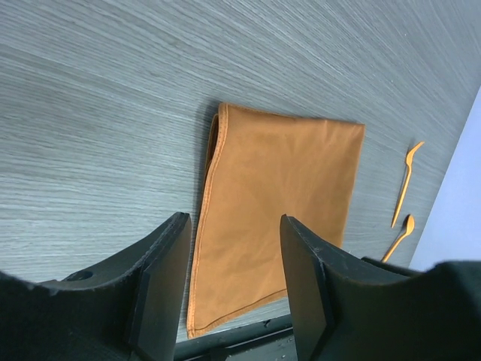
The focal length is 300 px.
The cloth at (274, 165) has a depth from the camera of 32.2 cm.
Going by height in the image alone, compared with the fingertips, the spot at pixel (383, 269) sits lower.
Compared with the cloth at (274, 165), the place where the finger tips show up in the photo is lower.
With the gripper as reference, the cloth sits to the right.
